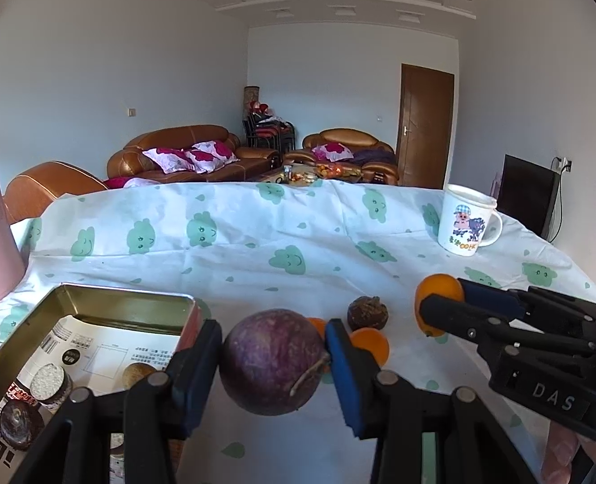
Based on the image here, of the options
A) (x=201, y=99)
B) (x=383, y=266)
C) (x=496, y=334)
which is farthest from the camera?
(x=201, y=99)

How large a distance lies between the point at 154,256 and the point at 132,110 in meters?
2.854

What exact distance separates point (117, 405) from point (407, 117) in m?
4.678

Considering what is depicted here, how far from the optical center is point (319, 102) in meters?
4.080

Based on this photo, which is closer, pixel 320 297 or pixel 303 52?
pixel 320 297

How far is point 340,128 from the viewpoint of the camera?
4030 mm

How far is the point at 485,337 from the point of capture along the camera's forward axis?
0.101 meters

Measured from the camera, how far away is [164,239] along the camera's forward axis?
35.6 centimetres

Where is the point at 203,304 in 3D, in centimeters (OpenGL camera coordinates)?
(-8.9, -5.9, -24.3)

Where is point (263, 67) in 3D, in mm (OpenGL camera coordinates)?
(-519, 3058, -4063)

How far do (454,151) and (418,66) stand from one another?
1.493m

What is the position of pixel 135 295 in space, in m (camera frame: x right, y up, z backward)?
(-0.127, -0.041, -0.185)

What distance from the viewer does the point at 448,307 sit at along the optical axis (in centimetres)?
12.9

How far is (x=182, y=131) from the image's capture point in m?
2.810

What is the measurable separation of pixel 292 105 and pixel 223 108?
115.7 centimetres

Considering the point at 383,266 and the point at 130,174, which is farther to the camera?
the point at 130,174

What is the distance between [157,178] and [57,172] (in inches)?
42.89

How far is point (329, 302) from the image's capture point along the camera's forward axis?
26.7cm

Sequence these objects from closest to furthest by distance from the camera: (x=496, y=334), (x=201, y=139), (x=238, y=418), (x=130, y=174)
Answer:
(x=496, y=334), (x=238, y=418), (x=130, y=174), (x=201, y=139)

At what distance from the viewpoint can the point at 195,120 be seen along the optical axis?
10.700 ft

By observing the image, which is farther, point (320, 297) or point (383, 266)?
point (383, 266)

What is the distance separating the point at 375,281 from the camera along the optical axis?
30.1 centimetres

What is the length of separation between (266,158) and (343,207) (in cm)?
320.3
